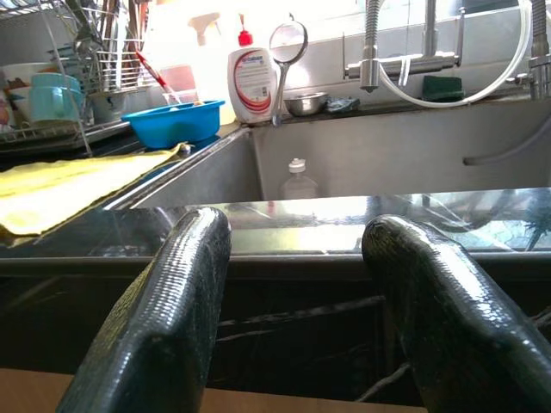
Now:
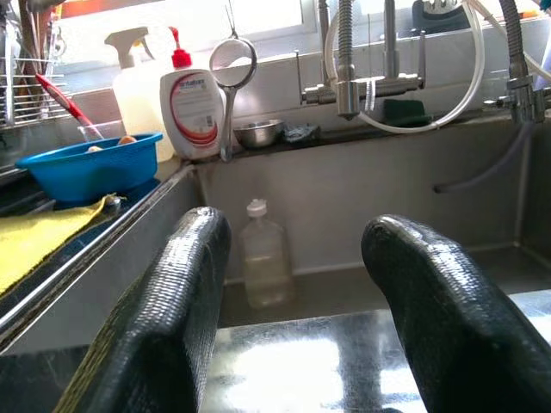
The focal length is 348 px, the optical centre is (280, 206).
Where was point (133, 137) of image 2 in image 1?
[203, 102]
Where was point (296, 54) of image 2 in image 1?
[342, 34]
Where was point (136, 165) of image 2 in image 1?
[203, 123]
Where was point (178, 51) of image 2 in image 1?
[243, 32]
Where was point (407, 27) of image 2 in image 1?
[458, 6]
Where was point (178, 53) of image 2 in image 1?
[243, 34]
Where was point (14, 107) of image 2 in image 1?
[121, 76]
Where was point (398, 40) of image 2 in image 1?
[443, 19]
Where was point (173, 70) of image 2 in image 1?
[239, 47]
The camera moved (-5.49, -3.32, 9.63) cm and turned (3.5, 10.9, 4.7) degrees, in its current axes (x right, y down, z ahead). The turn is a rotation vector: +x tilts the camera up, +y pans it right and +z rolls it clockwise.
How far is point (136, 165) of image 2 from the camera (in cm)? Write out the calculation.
Same point in image 1: (203, 123)
Lens distortion: small
Corrected for the turn = (203, 123) rotated by (-3.5, -10.9, -4.7) degrees = (125, 150)
Disparity in y = 150 − 165 = -15 px
Pixels from centre = 150 − 206 = -56 px
Depth = (focal length × move down − pixels from centre × move ahead) / disparity = (348 × (-3.32) − (-56) × 9.63) / (-15) = (-1155.36 − (-539.28)) / (-15) = -616.08 / (-15) = 41.1 cm
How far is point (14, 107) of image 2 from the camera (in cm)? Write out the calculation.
Same point in image 1: (121, 76)
Lens distortion: small
Corrected for the turn = (121, 76) rotated by (-3.5, -10.9, -4.7) degrees = (26, 104)
Disparity in x = 26 − 14 = 12 px
Pixels from centre = 26 − 280 = -254 px
Depth = (focal length × move right − pixels from centre × move ahead) / disparity = (348 × (-5.49) − (-254) × 9.63) / 12 = (-1910.52 − (-2446.02)) / 12 = 535.5 / 12 = 44.6 cm
